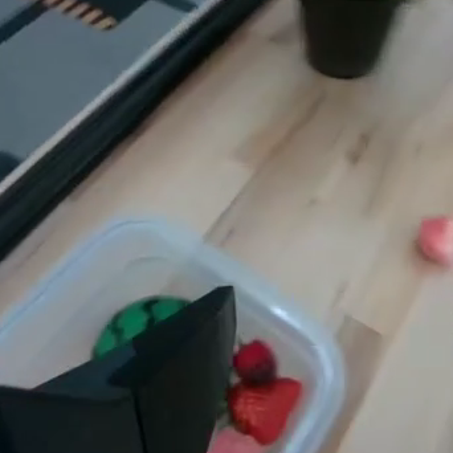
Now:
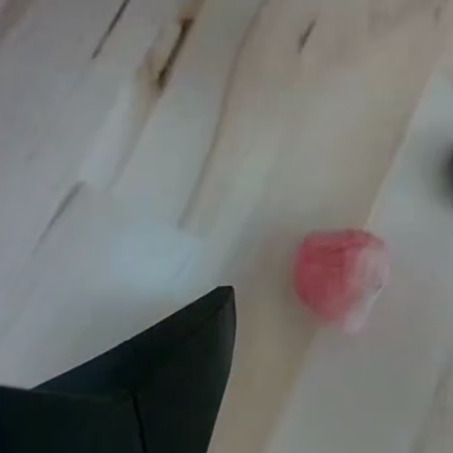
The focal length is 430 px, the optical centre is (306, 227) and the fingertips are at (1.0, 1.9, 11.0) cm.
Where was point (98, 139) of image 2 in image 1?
[326, 181]
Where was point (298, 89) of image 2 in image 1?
[417, 169]
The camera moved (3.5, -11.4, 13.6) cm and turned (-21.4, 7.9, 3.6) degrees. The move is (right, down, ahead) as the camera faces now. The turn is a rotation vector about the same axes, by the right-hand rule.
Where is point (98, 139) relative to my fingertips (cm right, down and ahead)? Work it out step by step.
In image 1: (326, 181)
Lens distortion: small
Without the rotation = (326, 181) rotated by (21.4, -7.9, -3.6) degrees = (256, 3)
Parallax in x = 256 - 98 = 158 px
Pixels from centre = 256 - 306 = -50 px
Depth = (focal length * move right - pixels from centre * move ahead) / parallax = (430 * 3.5 - (-50) * 13.6) / 158 = (1505 - (-680)) / 158 = 2185 / 158 = 13.8 cm
Right of the camera = (x - centre x) * depth / focal length = (98 - 306) * 13.8 / 430 = -6.7 cm
Down from the camera = (y - centre y) * depth / focal length = (139 - 227) * 13.8 / 430 = -2.8 cm
Offset = (right, down, depth) - fingertips = (-6.7, -2.8, 13.8) - (1.0, 1.9, 11.0) = (-7.7, -4.7, 2.8) cm
Is that point where the fingertips would close? no
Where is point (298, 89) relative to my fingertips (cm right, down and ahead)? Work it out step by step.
In image 1: (417, 169)
Lens distortion: small
Without the rotation = (417, 169) rotated by (21.4, -7.9, -3.6) degrees = (356, -14)
Parallax in y = -14 - 89 = -103 px
Pixels from centre = -14 - 227 = -241 px
Depth = (focal length * move down - pixels from centre * move ahead) / parallax = (430 * (-11.4) - (-241) * 13.6) / (-103) = (-4902 - (-3277.6)) / (-103) = -1624.4 / (-103) = 15.8 cm
Right of the camera = (x - centre x) * depth / focal length = (298 - 306) * 15.8 / 430 = -0.3 cm
Down from the camera = (y - centre y) * depth / focal length = (89 - 227) * 15.8 / 430 = -5.1 cm
Offset = (right, down, depth) - fingertips = (-0.3, -5.1, 15.8) - (1.0, 1.9, 11.0) = (-1.3, -7.0, 4.8) cm
Is that point where the fingertips would close? no
